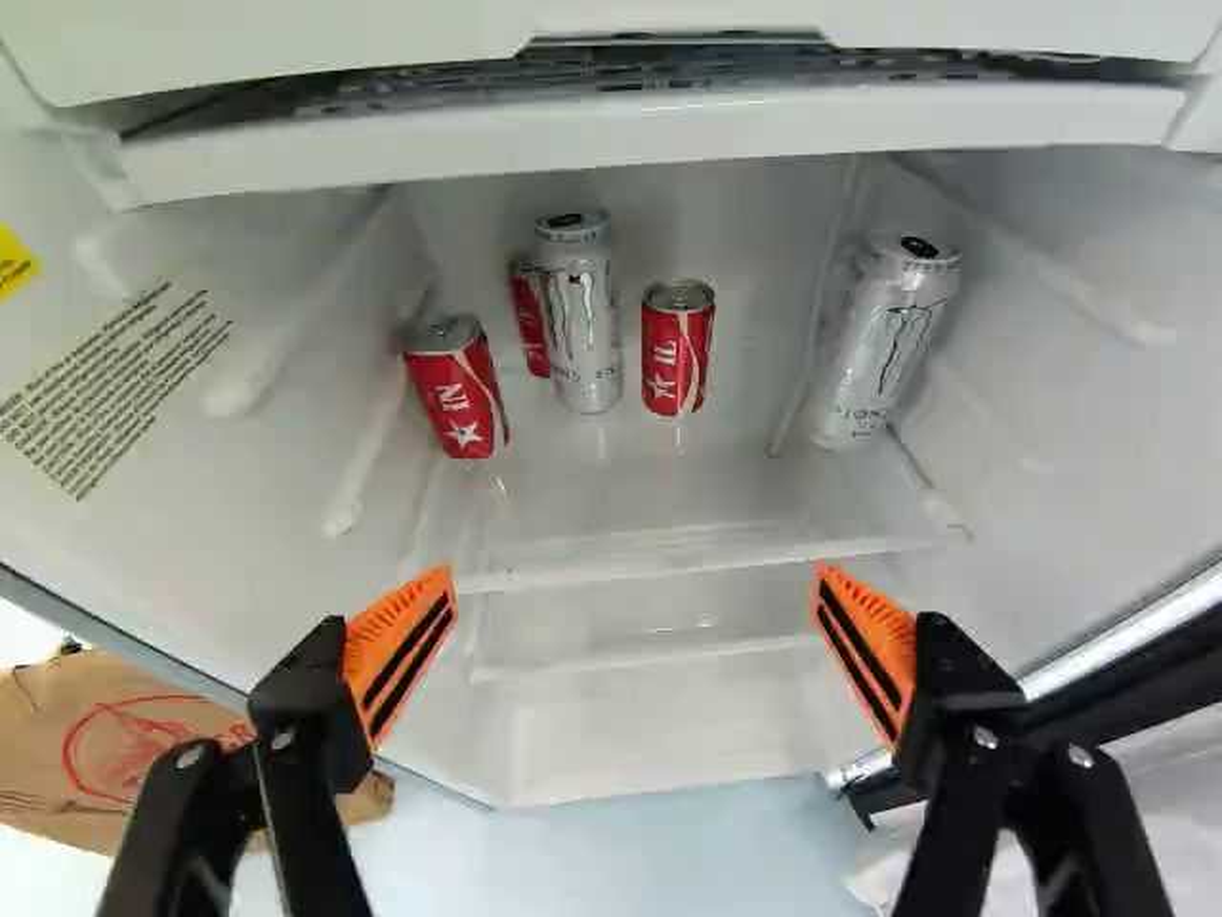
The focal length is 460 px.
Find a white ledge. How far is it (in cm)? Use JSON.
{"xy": [648, 142], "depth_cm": 13.8}
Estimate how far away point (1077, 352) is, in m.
0.23
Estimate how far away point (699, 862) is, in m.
0.49
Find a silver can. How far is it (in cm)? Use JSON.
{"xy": [581, 316], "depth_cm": 34.0}
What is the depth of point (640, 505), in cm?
54.7
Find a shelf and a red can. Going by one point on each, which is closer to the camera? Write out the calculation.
Shelf: at (640, 499), depth ≈ 55.2 cm
Red can: at (457, 388), depth ≈ 32.2 cm
Compare the depths: 32.2 < 55.2
Answer: red can
